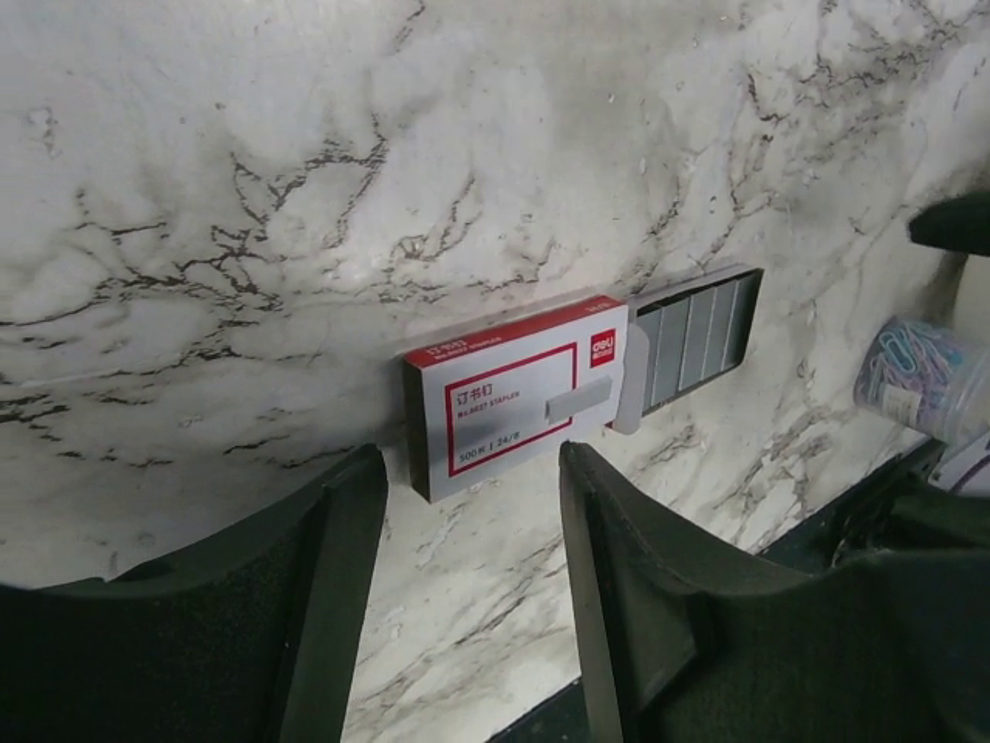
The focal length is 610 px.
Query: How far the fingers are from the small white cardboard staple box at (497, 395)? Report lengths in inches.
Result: The distance separating the small white cardboard staple box at (497, 395) from the fingertips is 0.7 inches.
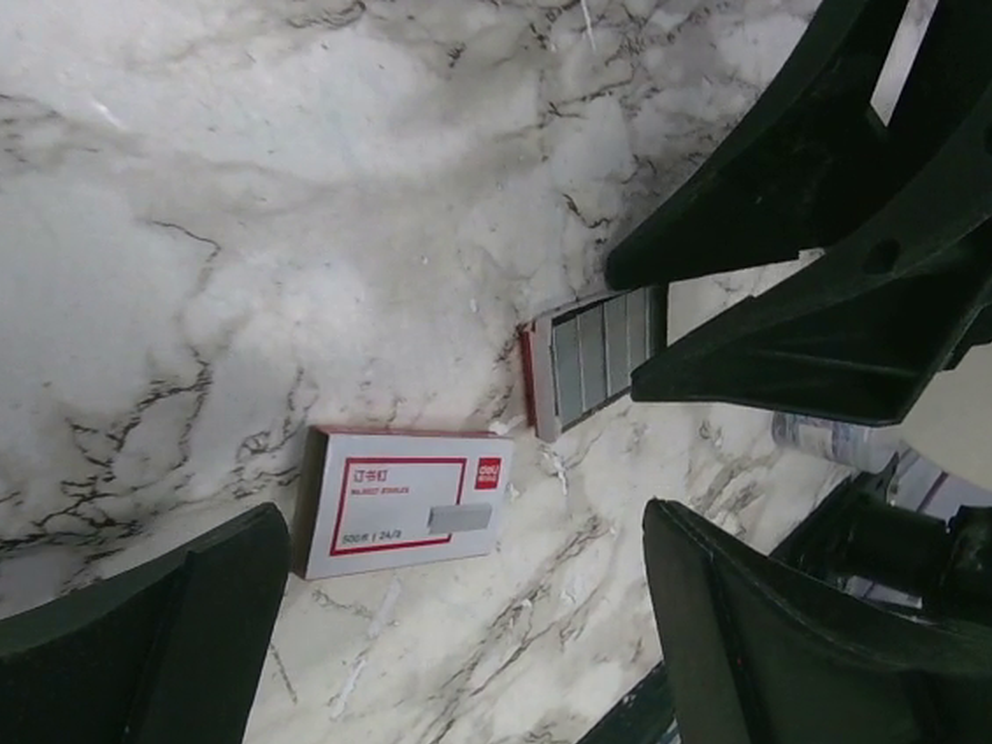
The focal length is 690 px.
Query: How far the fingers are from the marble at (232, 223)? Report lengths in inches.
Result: The distance separating the marble at (232, 223) from the fingertips is 3.2 inches.
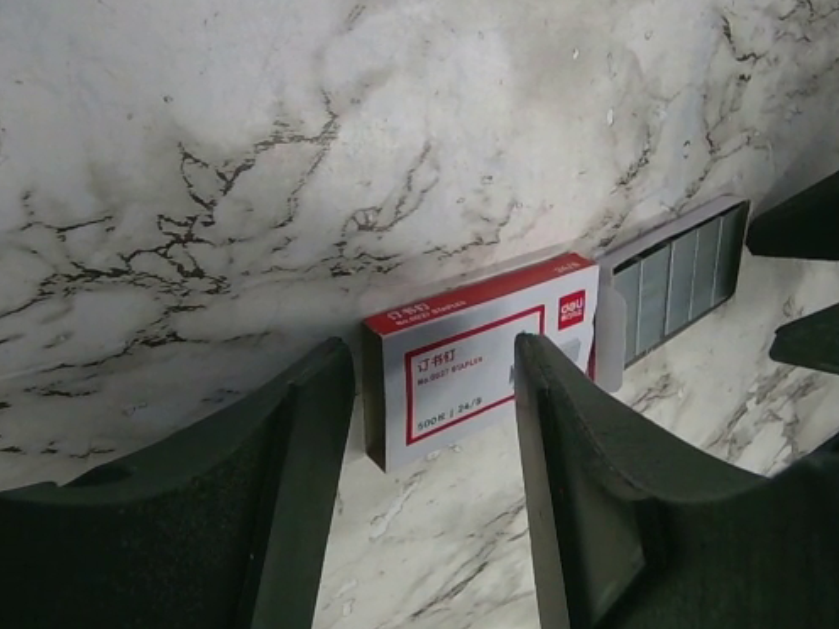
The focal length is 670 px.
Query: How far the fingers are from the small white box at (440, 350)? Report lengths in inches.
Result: The distance separating the small white box at (440, 350) from the fingertips is 0.3 inches.
